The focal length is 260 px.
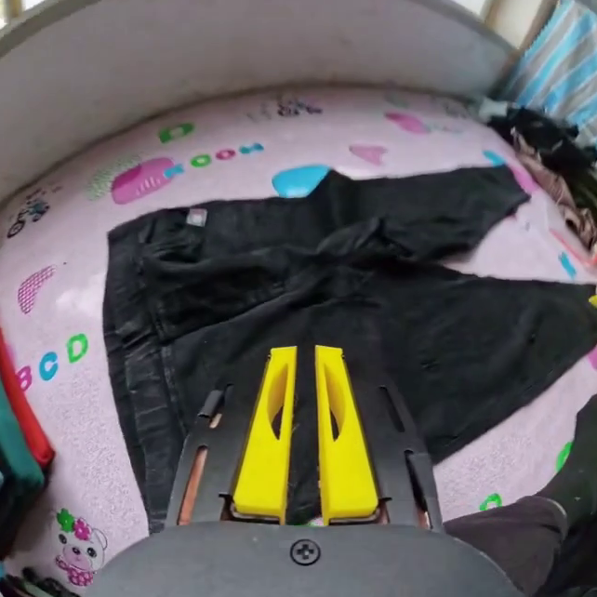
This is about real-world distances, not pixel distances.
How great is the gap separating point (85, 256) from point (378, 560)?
0.639 m

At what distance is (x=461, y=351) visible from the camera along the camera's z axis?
396 mm

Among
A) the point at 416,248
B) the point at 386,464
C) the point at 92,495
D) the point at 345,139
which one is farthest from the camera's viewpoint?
the point at 345,139

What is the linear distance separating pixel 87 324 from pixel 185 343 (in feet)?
0.688

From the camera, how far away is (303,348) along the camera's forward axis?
0.362m

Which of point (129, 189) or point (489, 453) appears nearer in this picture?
point (489, 453)

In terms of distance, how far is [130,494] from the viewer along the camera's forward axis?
0.251 meters

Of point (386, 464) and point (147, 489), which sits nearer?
point (386, 464)

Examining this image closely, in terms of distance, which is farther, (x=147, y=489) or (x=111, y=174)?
(x=111, y=174)

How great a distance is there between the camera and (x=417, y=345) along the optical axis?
39.2 centimetres

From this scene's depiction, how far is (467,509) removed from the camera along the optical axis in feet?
0.881

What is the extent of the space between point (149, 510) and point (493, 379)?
592 millimetres

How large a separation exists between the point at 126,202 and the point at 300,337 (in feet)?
1.680

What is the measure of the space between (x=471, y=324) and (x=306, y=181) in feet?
1.456

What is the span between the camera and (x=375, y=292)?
0.428 metres

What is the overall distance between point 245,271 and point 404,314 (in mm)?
265

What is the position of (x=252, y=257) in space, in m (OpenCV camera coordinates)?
(-0.076, -0.070, 0.436)

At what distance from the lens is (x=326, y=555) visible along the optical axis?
1.42 inches

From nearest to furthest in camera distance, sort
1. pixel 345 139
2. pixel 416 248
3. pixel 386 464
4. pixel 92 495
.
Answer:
pixel 386 464
pixel 92 495
pixel 416 248
pixel 345 139

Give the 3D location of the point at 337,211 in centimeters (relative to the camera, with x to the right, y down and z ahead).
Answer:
(7.6, -17.6, 52.0)

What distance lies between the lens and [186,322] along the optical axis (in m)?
0.369

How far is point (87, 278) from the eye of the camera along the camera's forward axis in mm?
422

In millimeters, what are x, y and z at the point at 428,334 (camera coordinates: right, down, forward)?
(216, 52, 405)
